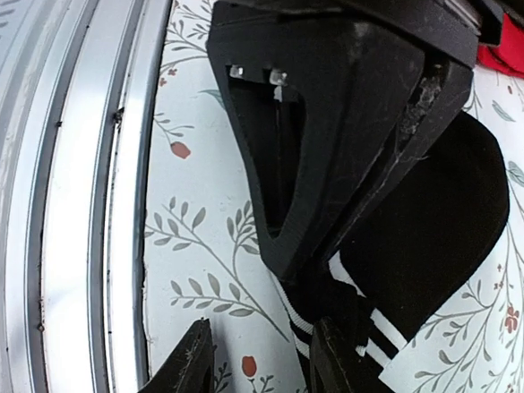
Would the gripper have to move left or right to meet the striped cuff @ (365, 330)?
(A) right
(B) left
(A) right
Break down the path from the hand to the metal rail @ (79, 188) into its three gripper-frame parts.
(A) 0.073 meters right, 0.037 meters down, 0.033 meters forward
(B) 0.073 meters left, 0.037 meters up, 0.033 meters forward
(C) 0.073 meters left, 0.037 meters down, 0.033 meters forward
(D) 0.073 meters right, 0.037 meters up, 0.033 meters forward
(B) 0.073 meters left, 0.037 meters up, 0.033 meters forward
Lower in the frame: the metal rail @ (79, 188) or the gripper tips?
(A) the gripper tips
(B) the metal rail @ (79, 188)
(A) the gripper tips
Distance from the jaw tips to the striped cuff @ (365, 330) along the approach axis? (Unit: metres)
0.006 meters
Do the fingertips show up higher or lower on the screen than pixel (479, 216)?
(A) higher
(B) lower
(B) lower
